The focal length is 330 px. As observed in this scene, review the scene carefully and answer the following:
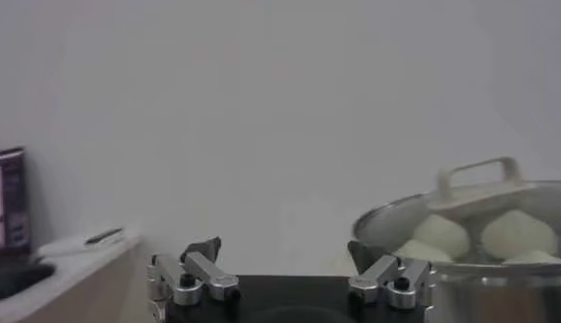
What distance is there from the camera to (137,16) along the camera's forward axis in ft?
2.472

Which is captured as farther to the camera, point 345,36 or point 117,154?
point 117,154

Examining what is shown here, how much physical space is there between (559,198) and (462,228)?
11.8cm

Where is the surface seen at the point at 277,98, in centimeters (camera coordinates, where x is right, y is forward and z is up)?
(-0.8, 72.9, 14.0)

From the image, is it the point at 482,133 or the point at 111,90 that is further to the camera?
the point at 111,90

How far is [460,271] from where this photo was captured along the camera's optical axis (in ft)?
0.894

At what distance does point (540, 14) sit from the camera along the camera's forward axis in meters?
0.645

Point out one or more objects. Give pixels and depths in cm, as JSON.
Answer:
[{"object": "steamer", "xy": [509, 304], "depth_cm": 26.4}]

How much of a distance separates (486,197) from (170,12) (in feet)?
2.377

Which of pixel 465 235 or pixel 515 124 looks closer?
pixel 465 235

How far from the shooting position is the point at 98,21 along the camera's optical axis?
76.5cm

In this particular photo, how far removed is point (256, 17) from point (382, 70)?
29.8 centimetres

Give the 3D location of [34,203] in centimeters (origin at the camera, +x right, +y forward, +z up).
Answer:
(-61.9, 79.2, -10.6)

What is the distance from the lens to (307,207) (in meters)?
0.729

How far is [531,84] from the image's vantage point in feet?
2.168

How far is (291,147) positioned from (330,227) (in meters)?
0.197

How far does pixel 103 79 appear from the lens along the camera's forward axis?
769 mm

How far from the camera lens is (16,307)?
0.430m
